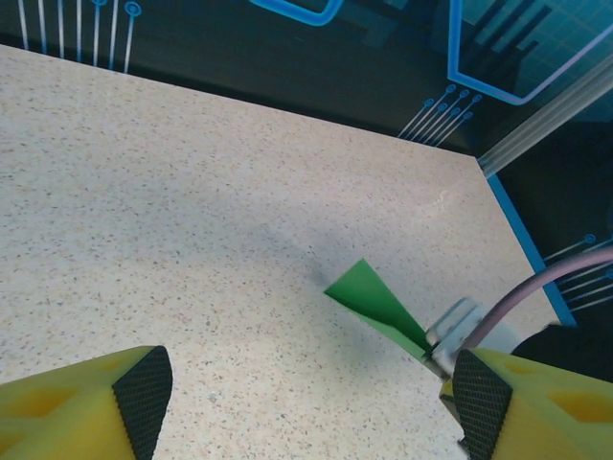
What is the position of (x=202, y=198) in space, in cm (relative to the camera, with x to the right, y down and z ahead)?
(-12.7, -3.7, 45.4)

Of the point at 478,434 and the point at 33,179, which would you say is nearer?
the point at 478,434

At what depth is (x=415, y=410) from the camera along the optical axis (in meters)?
0.44

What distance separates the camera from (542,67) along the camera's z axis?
670 mm

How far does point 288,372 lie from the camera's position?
0.39 m

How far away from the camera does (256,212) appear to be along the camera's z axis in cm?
48.2

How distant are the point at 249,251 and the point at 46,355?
0.718 ft

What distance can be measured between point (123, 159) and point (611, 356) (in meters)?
0.46

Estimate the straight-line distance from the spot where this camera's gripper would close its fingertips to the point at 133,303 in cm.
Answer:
31.5

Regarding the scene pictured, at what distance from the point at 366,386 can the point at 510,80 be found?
611mm

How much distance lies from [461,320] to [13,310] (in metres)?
0.36

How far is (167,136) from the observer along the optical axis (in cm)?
47.7

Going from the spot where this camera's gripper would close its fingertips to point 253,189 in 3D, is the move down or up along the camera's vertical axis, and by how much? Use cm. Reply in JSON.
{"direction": "up", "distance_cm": 8.8}

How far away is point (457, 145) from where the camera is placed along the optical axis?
827 mm

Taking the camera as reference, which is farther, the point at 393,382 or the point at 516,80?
the point at 516,80

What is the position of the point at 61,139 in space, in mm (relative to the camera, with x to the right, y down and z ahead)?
(-270, -100, 408)

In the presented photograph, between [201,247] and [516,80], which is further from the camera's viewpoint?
[516,80]

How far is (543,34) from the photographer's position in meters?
0.61

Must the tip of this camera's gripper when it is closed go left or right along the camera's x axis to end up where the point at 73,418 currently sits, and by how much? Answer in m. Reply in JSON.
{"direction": "left", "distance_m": 0.039}

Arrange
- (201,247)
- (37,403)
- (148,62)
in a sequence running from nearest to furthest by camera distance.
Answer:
1. (37,403)
2. (201,247)
3. (148,62)

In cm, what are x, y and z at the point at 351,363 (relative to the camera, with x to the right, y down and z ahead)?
(5.2, 15.6, 43.4)

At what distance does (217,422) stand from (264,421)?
0.05m

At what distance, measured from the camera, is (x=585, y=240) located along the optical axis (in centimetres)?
72.0

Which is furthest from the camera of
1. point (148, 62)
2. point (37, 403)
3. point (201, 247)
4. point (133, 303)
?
point (148, 62)

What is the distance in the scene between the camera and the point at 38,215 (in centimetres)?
35.8

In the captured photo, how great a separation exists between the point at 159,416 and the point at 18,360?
0.29 metres

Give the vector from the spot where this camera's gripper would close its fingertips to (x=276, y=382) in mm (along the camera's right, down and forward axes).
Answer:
(-32, 123, 289)
